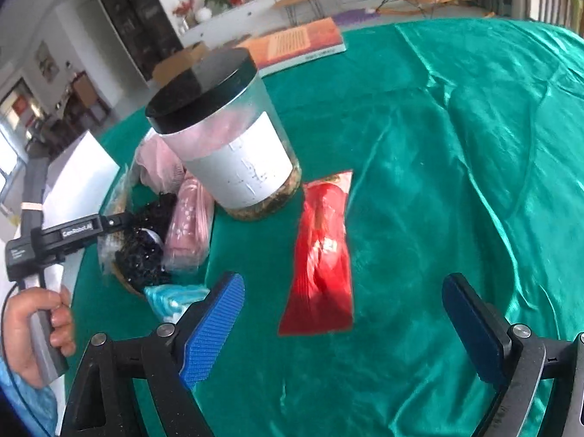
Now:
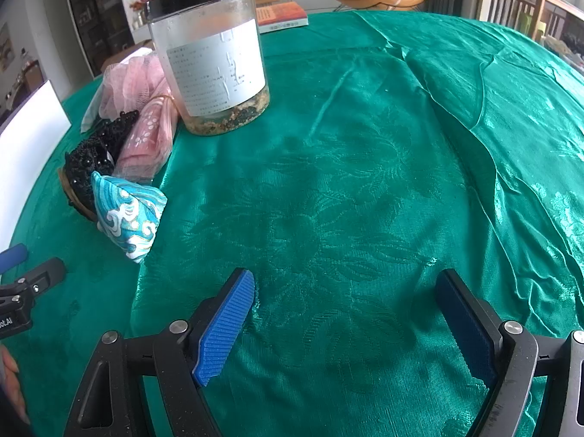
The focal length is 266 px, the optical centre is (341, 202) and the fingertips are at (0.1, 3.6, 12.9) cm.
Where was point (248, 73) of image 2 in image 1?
[269, 169]
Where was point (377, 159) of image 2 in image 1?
[398, 270]
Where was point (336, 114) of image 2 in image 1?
[364, 204]
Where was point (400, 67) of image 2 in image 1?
[440, 123]
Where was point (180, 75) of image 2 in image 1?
[202, 179]
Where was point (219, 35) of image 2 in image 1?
[229, 146]
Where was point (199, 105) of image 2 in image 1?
[228, 202]
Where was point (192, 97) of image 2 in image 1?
[219, 195]
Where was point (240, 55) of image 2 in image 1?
[258, 154]
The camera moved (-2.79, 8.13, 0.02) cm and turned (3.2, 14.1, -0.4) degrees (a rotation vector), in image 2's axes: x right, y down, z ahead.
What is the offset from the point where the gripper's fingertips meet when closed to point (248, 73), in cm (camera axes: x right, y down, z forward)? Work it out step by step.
Same point in image 1: (269, 169)
Lens distortion: too large to triangulate
Depth ≈ 17.3 cm
Right of the camera ≈ -6.9 cm
Down from the camera ≈ -9.6 cm
From the fingertips = (right, down, depth) − fingertips = (-6.9, -9.6, 17.3) − (0.1, 3.6, 12.9) = (-7.0, -13.2, 4.4) cm
If I closed now, would that point be between the fingertips? no
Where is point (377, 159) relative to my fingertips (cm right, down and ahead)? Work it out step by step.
Same point in image 1: (398, 270)
Lens distortion: small
Corrected for the turn = (398, 270) rotated by (-3.2, -14.1, 0.4) degrees = (332, 285)
Disparity in y = 285 − 159 = 126 px
Pixels from centre = 285 − 202 = 83 px
Depth = (focal length × move down − pixels from centre × move ahead) ÷ disparity = (266 × 8.13 − 83 × 0.02) ÷ 126 = (2162.58 − 1.66) ÷ 126 = 2160.92 ÷ 126 = 17.2 cm
Right of the camera = (x − centre x) × depth ÷ focal length = (377 − 341) × 17.2 ÷ 266 = 2.3 cm
Down from the camera = (y − centre y) × depth ÷ focal length = (159 − 202) × 17.2 ÷ 266 = -2.8 cm
From the fingertips = (right, down, depth) − fingertips = (2.3, -2.8, 17.2) − (0.1, 3.6, 12.9) = (2.2, -6.4, 4.3) cm
If I closed now, would that point be between the fingertips? no
